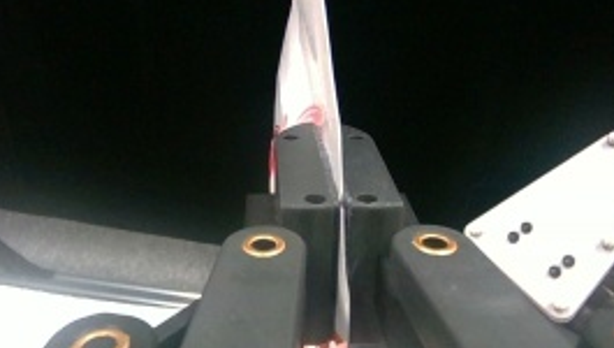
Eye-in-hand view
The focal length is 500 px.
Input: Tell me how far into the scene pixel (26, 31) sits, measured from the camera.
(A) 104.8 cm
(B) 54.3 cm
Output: A
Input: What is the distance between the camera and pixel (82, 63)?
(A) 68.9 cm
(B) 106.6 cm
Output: B
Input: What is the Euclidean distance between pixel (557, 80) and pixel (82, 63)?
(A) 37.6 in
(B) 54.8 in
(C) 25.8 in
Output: A
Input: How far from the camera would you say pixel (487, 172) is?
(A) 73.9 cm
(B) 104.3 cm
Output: B
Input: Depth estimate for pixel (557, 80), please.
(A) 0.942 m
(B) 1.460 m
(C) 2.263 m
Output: A
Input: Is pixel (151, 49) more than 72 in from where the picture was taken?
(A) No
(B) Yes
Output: A
